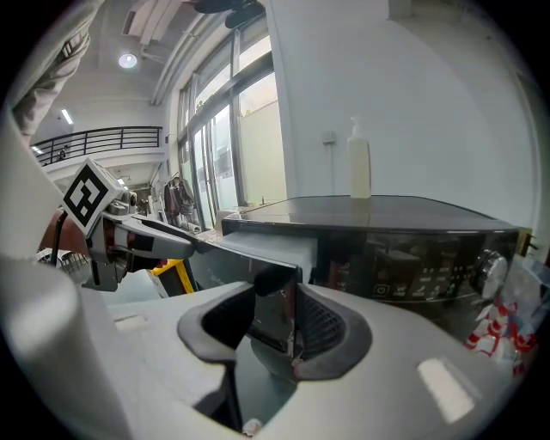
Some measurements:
Along the optical axis, pixel (x=364, y=131) lies beyond pixel (x=257, y=224) by 0.44 meters.
In camera coordinates, pixel (x=179, y=177) has a depth of 2.36 meters.
For pixel (x=208, y=158) versus pixel (x=394, y=218), the deeper object is pixel (x=208, y=158).
Measured from the camera, pixel (x=207, y=145) is 2.02 meters away.
